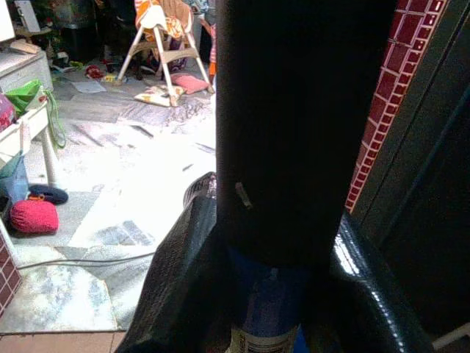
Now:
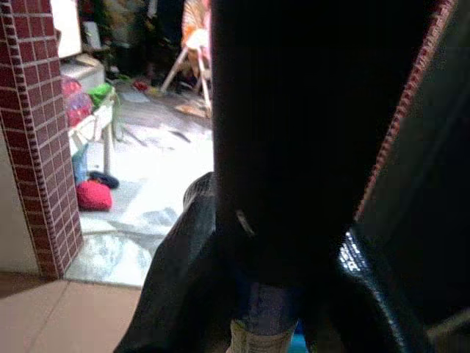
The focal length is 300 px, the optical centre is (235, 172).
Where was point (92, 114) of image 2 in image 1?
[16, 122]
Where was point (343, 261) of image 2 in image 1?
on the gripper
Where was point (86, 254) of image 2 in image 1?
[25, 296]
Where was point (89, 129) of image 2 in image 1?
[12, 142]
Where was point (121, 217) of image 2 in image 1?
[71, 239]
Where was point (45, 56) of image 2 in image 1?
out of view
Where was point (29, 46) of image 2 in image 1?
out of view
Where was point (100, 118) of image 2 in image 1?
[28, 125]
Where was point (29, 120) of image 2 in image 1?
out of view
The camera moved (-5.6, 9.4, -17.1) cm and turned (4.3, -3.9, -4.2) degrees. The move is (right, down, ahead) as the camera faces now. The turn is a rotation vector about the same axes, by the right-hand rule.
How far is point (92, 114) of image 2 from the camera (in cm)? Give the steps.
In image 1: (16, 122)
Lens distortion: small
Without the rotation = (16, 122) rotated by (-4.3, 3.9, 4.2) degrees = (51, 132)
Disparity in x = 51 - 92 = -41 px
Pixels from centre = 51 - 235 = -184 px
Depth = (focal length * move right - pixels from centre * move ahead) / disparity = (300 * (-5.6) - (-184) * (-17.1)) / (-41) = (-1680 - 3146.4) / (-41) = -4826.4 / (-41) = 117.7 cm
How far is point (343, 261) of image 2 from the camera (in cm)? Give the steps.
In image 1: it moves with the camera, so can't triangulate
Depth ≈ 6.4 cm
